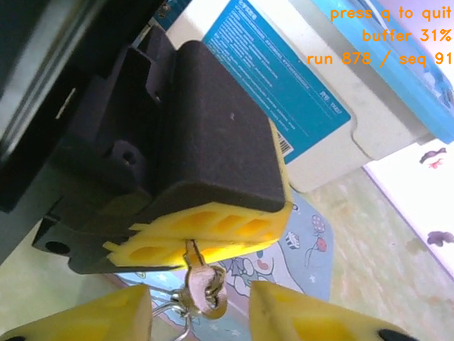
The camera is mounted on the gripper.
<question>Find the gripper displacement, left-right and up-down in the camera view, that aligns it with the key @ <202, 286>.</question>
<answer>1 mm to the right; 5 mm up.</answer>
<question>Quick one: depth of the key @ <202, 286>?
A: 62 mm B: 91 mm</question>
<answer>B</answer>
